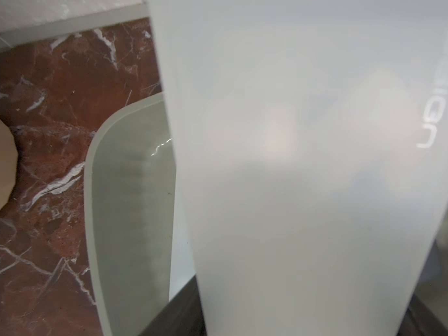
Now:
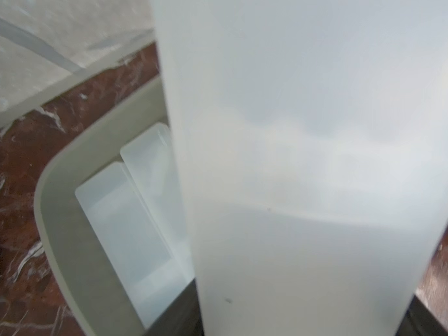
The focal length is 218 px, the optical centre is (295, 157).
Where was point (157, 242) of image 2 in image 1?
[180, 243]
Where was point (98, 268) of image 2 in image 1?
[110, 249]
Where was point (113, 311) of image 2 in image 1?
[111, 309]
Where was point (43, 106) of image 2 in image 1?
[103, 30]
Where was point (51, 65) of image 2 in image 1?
out of view
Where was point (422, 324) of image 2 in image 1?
on the gripper
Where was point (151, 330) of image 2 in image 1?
on the gripper
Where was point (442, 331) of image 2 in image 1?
on the gripper
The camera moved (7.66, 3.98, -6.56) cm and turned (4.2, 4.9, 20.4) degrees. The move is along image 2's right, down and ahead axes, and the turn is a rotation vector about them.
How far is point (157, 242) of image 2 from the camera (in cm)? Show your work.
Match in image 1: (180, 243)
Lens distortion: small, but non-square pixels can throw off triangulation
Depth ≈ 27.7 cm
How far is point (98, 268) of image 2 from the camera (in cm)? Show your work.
Match in image 1: (110, 249)
Lens distortion: small, but non-square pixels can throw off triangulation
Depth ≈ 26.0 cm
